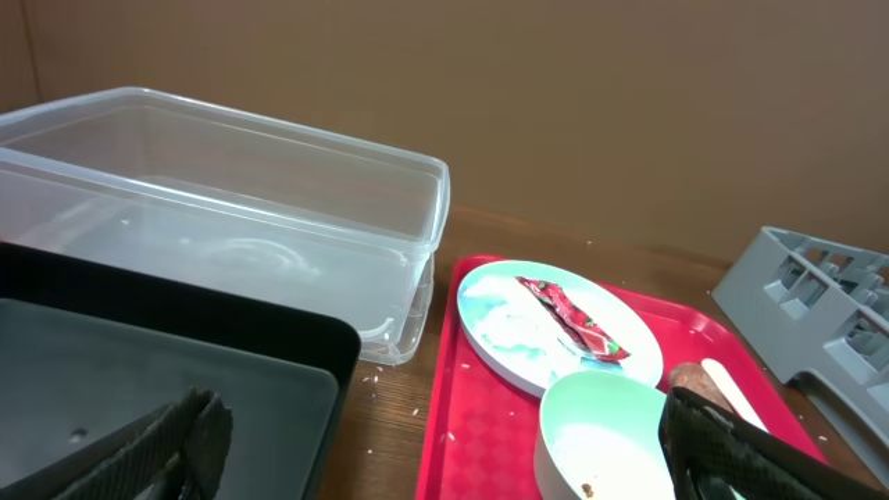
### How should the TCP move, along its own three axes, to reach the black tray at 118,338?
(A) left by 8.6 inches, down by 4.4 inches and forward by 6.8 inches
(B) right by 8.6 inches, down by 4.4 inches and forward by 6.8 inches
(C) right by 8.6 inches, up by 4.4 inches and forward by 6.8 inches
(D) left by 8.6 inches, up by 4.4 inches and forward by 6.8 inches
A

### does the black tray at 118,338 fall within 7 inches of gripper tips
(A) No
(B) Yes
A

